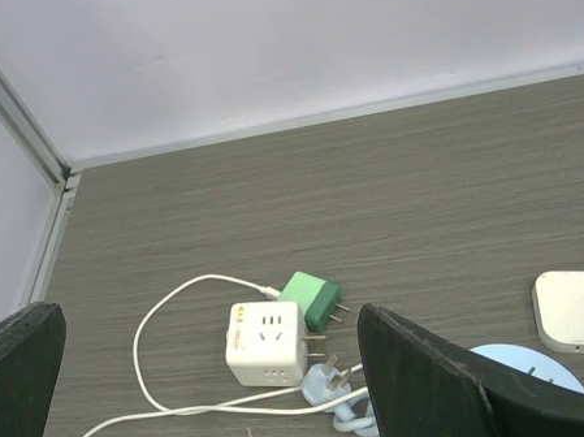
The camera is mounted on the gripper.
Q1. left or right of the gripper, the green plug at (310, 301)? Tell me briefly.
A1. With respect to the fingers, the green plug at (310, 301) is located on the right.

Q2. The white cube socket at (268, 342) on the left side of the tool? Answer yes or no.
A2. No

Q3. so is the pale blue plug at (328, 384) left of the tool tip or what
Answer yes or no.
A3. No

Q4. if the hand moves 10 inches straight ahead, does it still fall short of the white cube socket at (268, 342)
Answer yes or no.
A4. No

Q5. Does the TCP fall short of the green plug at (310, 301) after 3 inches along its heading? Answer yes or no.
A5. Yes

